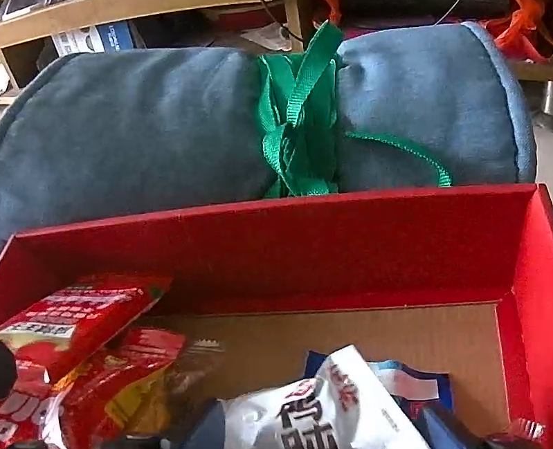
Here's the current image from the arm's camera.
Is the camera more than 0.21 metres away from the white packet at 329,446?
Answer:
No
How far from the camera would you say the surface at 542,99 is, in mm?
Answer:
The z-distance from the camera to the surface at 542,99 is 760 millimetres.
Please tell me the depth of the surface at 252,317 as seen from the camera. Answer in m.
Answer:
The z-distance from the camera to the surface at 252,317 is 0.275 metres.
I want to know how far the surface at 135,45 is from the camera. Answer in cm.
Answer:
The estimated depth of the surface at 135,45 from the camera is 94.6 centimetres.
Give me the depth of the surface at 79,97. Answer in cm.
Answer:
The camera sees the surface at 79,97 at a depth of 32.7 centimetres.
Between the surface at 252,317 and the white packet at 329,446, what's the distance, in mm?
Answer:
The surface at 252,317 and the white packet at 329,446 are 149 millimetres apart.
